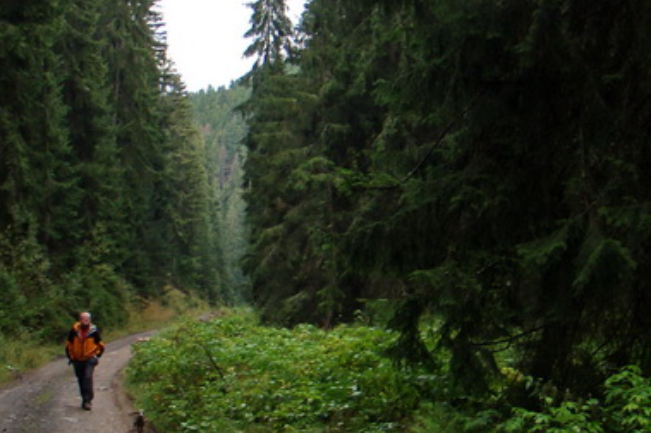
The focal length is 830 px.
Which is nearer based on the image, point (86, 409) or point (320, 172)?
point (86, 409)

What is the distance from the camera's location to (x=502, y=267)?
799cm

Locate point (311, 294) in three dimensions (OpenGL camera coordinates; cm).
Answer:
(-42, -247, -2627)

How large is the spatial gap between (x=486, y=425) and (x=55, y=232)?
34.4 metres

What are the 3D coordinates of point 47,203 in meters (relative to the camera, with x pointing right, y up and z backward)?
(-12.59, 0.57, -38.02)

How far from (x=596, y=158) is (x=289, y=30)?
34.0 m

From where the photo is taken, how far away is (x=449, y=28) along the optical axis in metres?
7.88

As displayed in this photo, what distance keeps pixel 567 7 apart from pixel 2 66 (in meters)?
19.9

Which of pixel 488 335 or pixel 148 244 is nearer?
pixel 488 335

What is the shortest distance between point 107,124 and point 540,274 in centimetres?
3809

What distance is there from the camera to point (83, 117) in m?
40.7

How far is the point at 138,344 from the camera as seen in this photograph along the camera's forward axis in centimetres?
2498

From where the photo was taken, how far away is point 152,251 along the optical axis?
57789mm

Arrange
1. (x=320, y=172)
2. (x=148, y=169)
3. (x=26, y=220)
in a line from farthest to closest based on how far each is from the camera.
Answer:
(x=148, y=169)
(x=26, y=220)
(x=320, y=172)

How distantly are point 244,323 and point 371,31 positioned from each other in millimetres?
7999

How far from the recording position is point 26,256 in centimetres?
3173

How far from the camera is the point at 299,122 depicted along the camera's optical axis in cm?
2833

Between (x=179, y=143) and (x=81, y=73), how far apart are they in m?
23.3

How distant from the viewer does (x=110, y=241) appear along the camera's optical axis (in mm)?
42581

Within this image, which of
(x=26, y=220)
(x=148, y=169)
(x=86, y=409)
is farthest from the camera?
(x=148, y=169)

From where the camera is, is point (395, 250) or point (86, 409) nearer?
point (395, 250)

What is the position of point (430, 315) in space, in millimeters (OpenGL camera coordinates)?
(1187, -1117, -9383)

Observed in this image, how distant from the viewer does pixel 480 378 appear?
8412 millimetres
